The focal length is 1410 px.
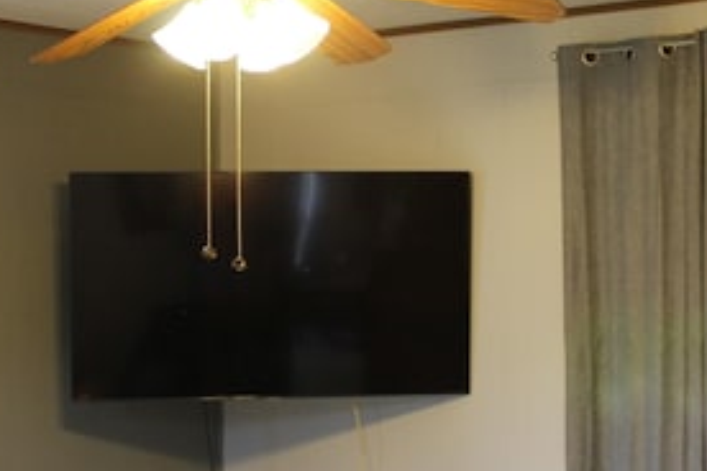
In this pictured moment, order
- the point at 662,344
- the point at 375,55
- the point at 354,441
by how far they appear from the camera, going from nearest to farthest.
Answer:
the point at 375,55
the point at 662,344
the point at 354,441

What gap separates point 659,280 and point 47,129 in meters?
2.16

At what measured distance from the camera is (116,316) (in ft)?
15.6

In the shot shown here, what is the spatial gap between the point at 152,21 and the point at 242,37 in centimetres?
220

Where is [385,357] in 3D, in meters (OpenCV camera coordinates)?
(0.11, 0.41, 4.73)

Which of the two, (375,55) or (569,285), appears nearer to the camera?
(375,55)

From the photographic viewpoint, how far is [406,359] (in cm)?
474

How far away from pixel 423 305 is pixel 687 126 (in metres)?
1.08

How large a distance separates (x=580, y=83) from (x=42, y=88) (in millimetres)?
1844

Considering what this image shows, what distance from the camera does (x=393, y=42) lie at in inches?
199

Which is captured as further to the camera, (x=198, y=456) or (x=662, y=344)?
(x=198, y=456)

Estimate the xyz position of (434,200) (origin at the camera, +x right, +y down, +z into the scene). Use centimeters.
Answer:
(27, -12, 474)

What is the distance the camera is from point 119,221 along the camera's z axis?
15.6 ft

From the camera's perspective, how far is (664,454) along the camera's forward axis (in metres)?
4.26

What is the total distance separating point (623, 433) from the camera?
437cm

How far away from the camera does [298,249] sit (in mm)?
4762

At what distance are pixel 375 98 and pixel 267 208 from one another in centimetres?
61

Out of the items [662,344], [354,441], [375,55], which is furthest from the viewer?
[354,441]

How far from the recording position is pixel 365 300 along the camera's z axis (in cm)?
473

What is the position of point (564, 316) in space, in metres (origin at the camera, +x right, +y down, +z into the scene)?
(0.69, 0.26, 4.55)

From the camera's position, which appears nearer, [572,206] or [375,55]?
[375,55]

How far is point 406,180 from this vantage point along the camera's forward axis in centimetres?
473

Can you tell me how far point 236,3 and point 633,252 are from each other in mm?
2157
